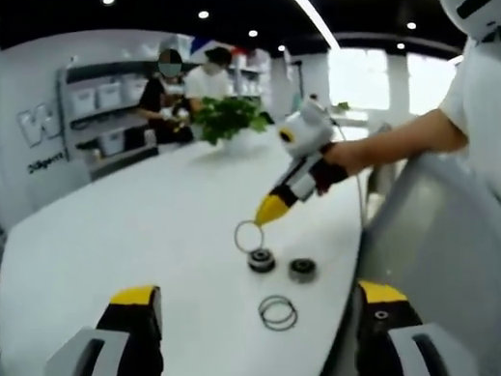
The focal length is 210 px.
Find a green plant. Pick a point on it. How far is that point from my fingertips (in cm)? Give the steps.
Where the fingertips would meet: at (258, 287), depth ≈ 11.6 cm
Green plant: at (221, 118), depth ≈ 85.2 cm
Ahead = object depth - fingertip depth = 85.2 - 11.6 = 73.6 cm
Right of the fingertips ≈ -14.1 cm
Down from the fingertips ≈ -37.8 cm
Straight-line distance = sqrt(ahead^2 + right^2 + down^2) = sqrt(73.6^2 + (-14.1)^2 + (-37.8)^2) = 83.9 cm
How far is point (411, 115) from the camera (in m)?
3.50
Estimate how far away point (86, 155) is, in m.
1.59
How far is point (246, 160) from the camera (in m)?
0.87
